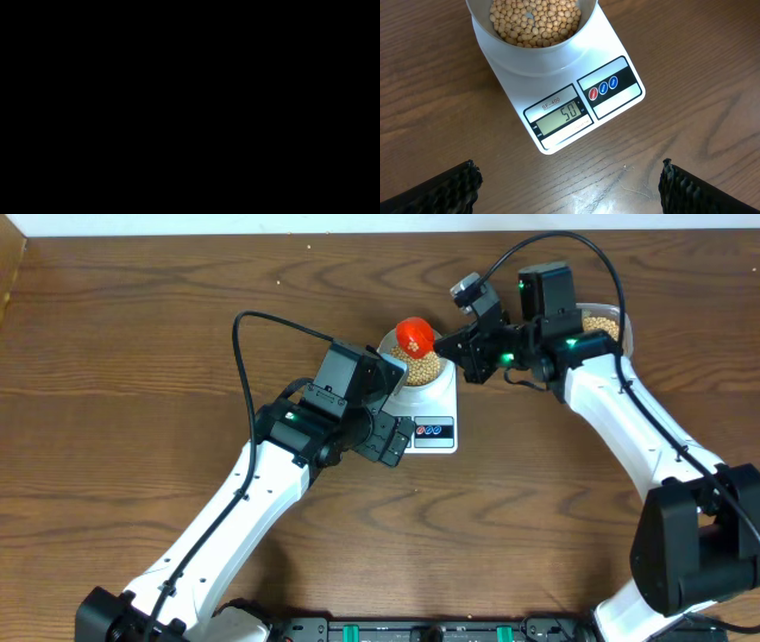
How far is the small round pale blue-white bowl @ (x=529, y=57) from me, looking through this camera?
about 0.195 meters

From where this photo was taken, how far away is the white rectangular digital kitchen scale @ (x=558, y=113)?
about 0.229 meters

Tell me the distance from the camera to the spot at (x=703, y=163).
about 0.259 meters

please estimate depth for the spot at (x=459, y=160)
about 0.233 meters

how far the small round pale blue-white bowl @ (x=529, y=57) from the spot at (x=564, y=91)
about 0.058 meters

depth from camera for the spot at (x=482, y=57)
about 0.244 meters

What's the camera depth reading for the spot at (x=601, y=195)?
about 0.244 meters

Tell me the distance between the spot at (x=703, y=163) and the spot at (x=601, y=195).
about 0.147 meters

